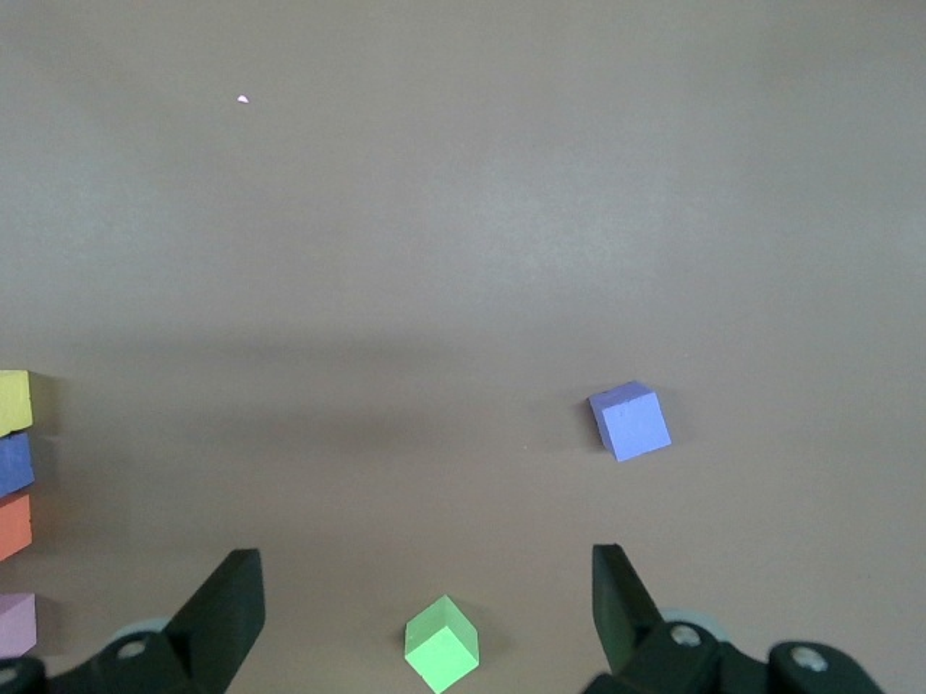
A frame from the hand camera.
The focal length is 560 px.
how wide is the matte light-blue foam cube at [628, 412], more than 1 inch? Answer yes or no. yes
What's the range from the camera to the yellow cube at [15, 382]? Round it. 24 inches
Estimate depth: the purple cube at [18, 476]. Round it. 24 inches
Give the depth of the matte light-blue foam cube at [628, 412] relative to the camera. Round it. 22 inches
